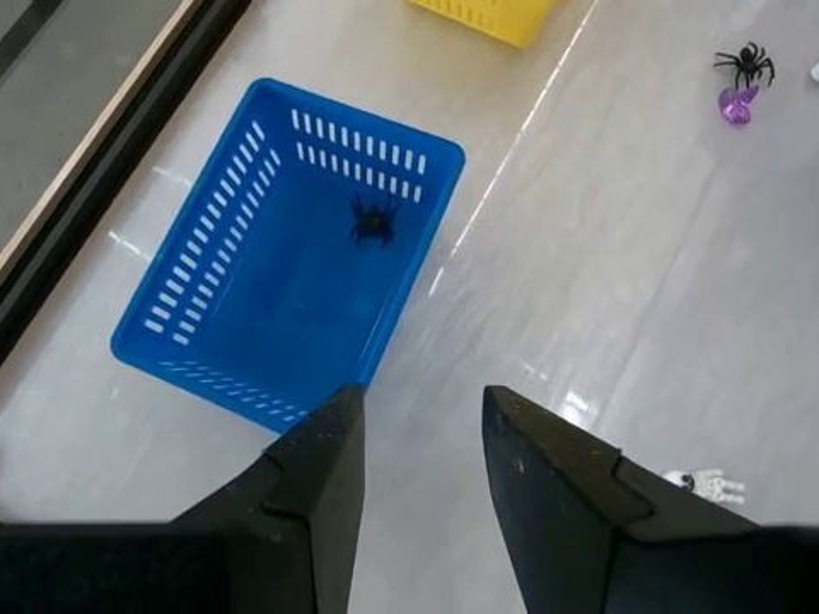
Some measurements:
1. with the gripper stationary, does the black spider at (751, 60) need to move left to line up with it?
yes
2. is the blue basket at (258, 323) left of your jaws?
yes
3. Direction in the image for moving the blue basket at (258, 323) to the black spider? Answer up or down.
up
